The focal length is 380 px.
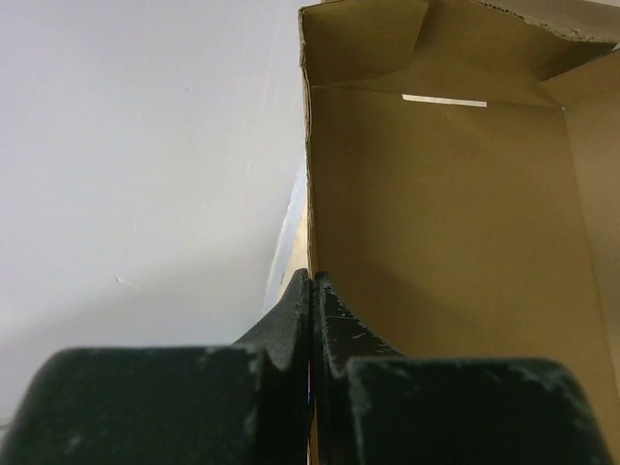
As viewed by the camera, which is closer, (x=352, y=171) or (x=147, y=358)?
(x=147, y=358)

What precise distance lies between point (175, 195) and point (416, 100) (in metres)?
0.394

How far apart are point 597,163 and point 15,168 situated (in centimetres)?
54.3

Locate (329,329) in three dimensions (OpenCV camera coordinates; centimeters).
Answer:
(0.4, 2.3, 9.0)

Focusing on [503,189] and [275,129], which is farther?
[275,129]

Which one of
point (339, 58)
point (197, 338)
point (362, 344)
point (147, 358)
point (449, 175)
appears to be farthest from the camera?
point (197, 338)

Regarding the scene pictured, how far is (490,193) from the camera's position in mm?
224

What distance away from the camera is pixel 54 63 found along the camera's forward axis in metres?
0.385

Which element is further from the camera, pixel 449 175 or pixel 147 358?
pixel 449 175

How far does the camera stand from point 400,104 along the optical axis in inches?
8.78

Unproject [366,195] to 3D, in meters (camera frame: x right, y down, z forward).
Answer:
(0.029, -0.021, 0.211)

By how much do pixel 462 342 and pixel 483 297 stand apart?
0.028 metres

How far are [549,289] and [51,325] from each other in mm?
623

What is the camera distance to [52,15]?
0.365m

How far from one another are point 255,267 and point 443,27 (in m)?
0.538

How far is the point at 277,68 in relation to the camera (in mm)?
492

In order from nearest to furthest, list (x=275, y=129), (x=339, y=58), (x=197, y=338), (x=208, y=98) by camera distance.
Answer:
(x=339, y=58)
(x=208, y=98)
(x=275, y=129)
(x=197, y=338)

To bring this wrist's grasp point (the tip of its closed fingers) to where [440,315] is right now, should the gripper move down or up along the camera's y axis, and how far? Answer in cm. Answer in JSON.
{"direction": "down", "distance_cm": 2.6}

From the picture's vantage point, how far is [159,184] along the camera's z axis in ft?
1.662

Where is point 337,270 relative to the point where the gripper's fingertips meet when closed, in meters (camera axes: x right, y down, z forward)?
(0.011, 0.001, 0.051)

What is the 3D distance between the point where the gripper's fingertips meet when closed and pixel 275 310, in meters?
0.046

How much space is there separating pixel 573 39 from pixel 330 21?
0.411 feet

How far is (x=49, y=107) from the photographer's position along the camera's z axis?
0.403 m

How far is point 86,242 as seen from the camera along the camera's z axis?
50.3 cm

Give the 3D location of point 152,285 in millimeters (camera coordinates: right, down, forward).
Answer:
(-254, 82, 589)

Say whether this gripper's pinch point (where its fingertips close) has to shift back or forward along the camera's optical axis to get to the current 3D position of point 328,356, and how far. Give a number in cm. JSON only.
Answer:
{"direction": "back", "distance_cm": 7.7}

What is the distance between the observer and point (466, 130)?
8.95 inches
